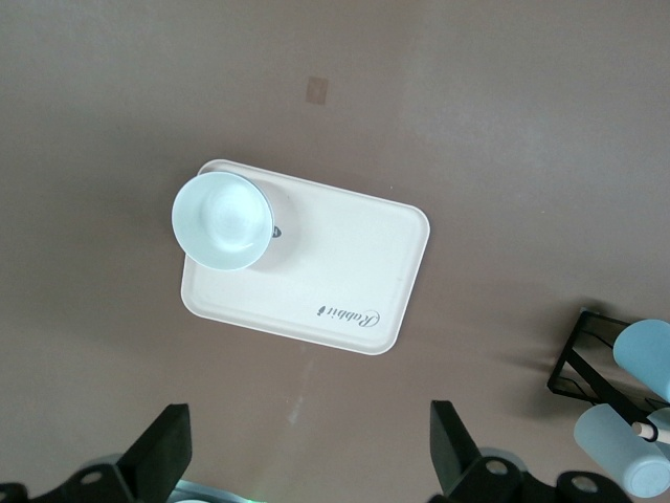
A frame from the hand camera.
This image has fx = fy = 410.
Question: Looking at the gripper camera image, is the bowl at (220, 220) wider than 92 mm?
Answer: yes

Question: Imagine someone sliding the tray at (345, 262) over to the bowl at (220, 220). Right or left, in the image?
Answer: left

